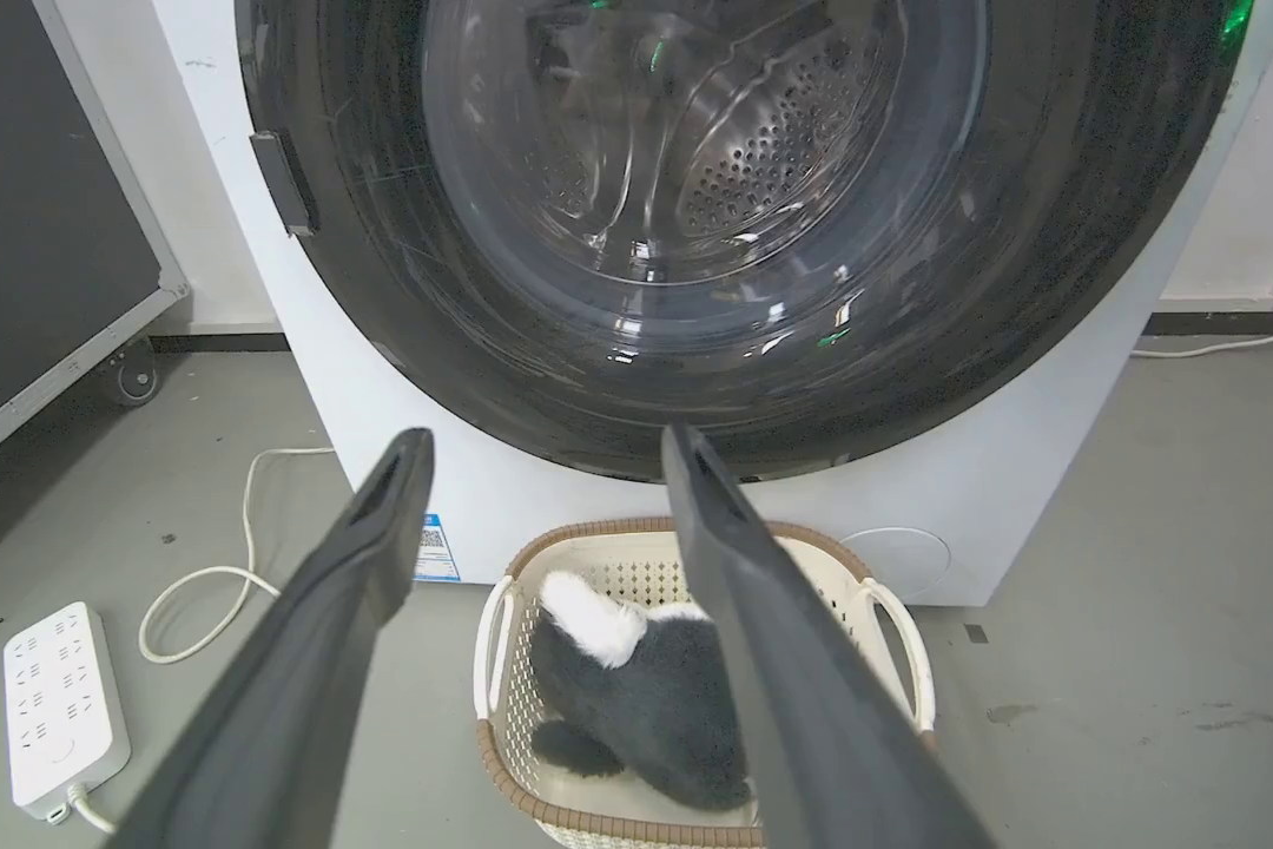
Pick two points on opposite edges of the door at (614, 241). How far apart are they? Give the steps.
Actual size: about 47.3 cm
Edge pixels: (301, 241), (1146, 241)
Size in pixels = 1146 - 301 = 845 px
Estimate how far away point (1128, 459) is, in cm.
69.7
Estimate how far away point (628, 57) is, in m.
0.333
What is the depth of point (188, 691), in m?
0.591
